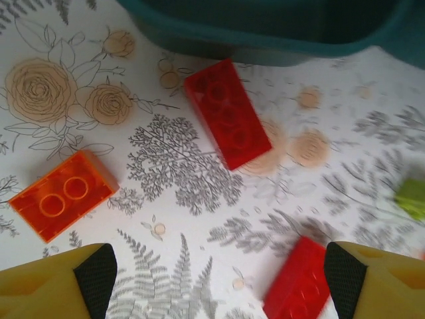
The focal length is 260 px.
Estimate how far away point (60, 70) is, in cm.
16.2
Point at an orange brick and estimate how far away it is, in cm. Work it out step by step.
Position in the image: (62, 194)
Edges: (49, 173), (81, 216)
Apparent span = √((81 - 49)² + (216 - 173)²) = 54 px
Real span ≈ 3.0 cm
Depth = focal length · real span / apparent span = 260 · 3.0 / 54 = 14.4 cm
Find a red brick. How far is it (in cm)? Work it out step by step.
Position in the image: (227, 113)
Edges: (205, 69), (249, 161)
Apparent span = √((249 - 205)² + (161 - 69)²) = 102 px
Real span ≈ 6.3 cm
Depth = focal length · real span / apparent span = 260 · 6.3 / 102 = 16.1 cm
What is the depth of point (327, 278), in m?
0.09
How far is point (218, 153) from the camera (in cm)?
17.5
